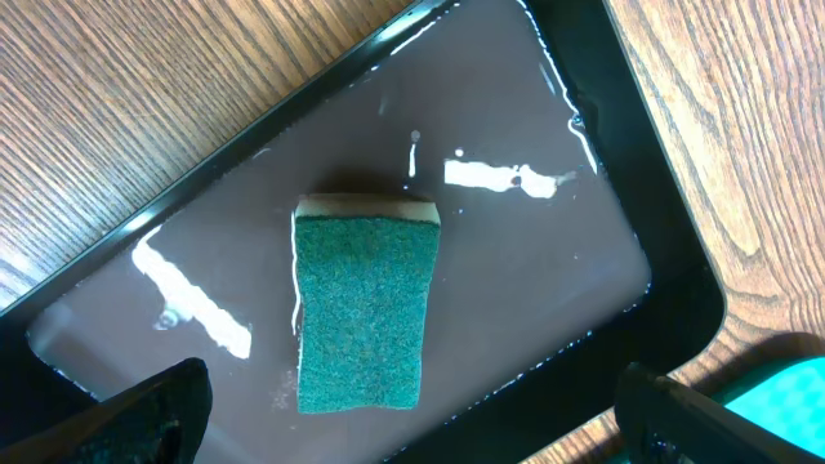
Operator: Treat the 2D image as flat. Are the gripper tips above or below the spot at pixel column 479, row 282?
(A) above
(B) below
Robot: B
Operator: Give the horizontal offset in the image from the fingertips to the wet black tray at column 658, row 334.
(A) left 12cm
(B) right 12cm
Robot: B
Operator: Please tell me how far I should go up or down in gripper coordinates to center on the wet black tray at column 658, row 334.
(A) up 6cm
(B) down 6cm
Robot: B
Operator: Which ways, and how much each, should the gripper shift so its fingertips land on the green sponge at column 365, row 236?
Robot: left 2cm / up 0cm / forward 7cm
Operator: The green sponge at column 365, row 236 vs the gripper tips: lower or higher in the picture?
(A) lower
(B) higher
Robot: B
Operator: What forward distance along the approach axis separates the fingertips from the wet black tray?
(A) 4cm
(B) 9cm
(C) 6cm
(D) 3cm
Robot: B
